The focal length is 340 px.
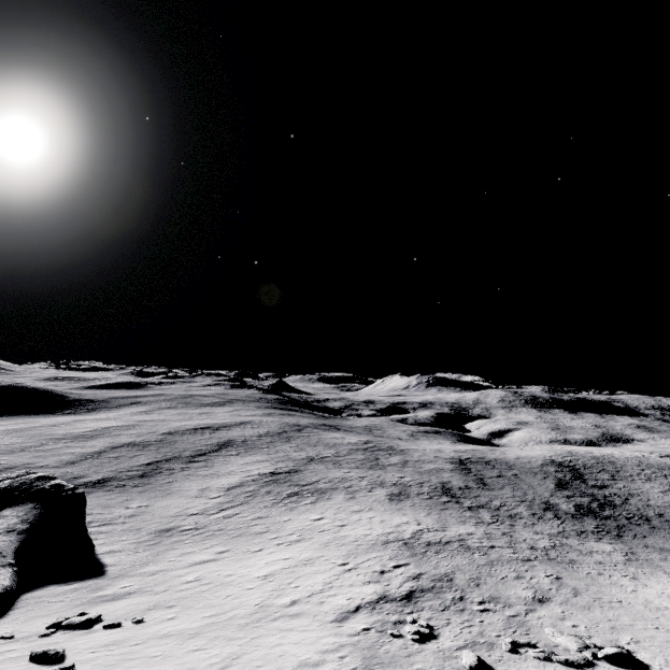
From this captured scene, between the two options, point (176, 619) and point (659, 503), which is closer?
point (176, 619)

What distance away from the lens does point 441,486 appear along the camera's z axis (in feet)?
149

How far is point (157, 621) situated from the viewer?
50.9ft

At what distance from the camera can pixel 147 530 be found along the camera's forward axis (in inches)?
1262

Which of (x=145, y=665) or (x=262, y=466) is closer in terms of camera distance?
(x=145, y=665)

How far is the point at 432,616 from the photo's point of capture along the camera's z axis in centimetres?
1576

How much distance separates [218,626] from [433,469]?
44.7 m

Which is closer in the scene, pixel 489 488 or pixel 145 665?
pixel 145 665

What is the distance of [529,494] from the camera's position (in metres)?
44.9

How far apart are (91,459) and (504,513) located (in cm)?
6066

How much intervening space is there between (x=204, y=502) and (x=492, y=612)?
32.7 meters

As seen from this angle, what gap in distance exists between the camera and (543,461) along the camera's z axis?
6223cm

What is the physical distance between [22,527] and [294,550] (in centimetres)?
1973

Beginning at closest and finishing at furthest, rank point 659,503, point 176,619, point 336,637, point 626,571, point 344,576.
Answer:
1. point 336,637
2. point 176,619
3. point 344,576
4. point 626,571
5. point 659,503

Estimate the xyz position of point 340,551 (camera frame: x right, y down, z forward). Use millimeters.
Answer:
(382, 15518, 24196)

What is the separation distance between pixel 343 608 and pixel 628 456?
8091 centimetres

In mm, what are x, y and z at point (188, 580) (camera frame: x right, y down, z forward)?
(-8751, 14857, 20481)

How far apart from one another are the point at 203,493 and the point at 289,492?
1076cm

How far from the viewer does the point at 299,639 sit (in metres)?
13.4

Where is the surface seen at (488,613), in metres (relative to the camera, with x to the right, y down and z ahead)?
(7.39, 13.53, 16.35)

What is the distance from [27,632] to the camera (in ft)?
48.4

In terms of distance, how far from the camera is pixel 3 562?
68.0 ft

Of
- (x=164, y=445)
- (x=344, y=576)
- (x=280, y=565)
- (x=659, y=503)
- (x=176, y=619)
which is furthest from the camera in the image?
(x=164, y=445)
